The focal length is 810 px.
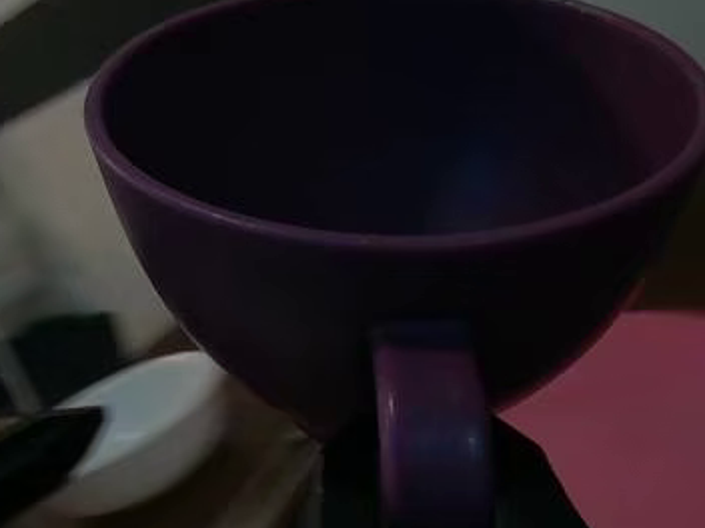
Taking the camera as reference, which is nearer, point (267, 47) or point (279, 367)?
point (279, 367)

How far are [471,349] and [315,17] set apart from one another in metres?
0.09

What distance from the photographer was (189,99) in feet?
0.48

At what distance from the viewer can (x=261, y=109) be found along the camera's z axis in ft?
0.52

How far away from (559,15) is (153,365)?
49.4cm

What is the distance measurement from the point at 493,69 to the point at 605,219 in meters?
0.08

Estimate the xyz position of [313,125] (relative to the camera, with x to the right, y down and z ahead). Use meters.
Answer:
(-0.008, -0.028, 0.165)

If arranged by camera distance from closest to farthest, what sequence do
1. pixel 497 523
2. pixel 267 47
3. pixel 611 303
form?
pixel 497 523 < pixel 611 303 < pixel 267 47

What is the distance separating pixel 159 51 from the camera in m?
0.14

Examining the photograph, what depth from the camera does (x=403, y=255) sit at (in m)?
0.09

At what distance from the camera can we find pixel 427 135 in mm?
169

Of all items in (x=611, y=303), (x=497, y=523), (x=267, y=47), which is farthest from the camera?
(x=267, y=47)

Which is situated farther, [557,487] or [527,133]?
[527,133]

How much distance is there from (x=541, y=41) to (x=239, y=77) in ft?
0.18

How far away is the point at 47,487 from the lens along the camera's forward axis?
0.775ft

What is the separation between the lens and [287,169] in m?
0.17

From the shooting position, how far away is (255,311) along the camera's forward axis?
0.10m

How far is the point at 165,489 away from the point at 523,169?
1.240 ft

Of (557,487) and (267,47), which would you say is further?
(267,47)

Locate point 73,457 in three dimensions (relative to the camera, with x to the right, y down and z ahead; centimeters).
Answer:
(-8.5, 5.9, 24.1)

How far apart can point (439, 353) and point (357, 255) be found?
15 millimetres

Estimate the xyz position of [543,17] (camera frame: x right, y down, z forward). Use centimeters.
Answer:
(3.5, -4.5, 15.3)

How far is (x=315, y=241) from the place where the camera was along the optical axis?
0.285ft
